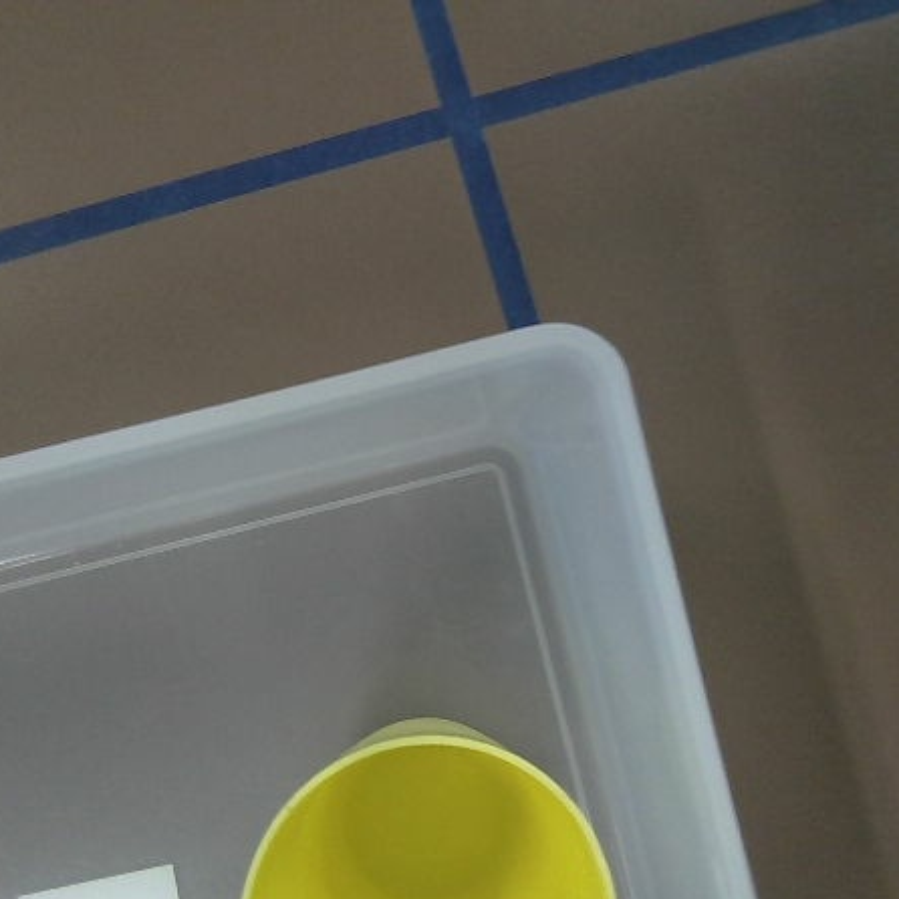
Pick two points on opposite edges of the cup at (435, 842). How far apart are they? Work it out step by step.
Physical size ≈ 7.2 cm
Edge pixels: (261, 842), (597, 842)
Size in pixels = 597 − 261 = 336 px
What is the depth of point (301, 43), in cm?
29.1
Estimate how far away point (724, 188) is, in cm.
29.1
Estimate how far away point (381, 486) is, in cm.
28.0
